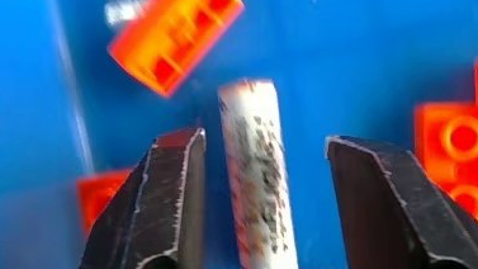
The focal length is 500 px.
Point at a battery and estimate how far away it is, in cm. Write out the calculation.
Location: (247, 102)
Opposite edges: (230, 186), (287, 179)
Span in pixels = sqrt((287 - 230)^2 + (186 - 179)^2) = 57 px
Real span ≈ 1.5 cm
Distance from the camera = focal length * real span / span in pixels = 500 * 1.5 / 57 = 13.2 cm
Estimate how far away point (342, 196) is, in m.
0.124
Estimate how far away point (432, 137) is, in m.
0.125
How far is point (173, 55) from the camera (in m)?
0.126
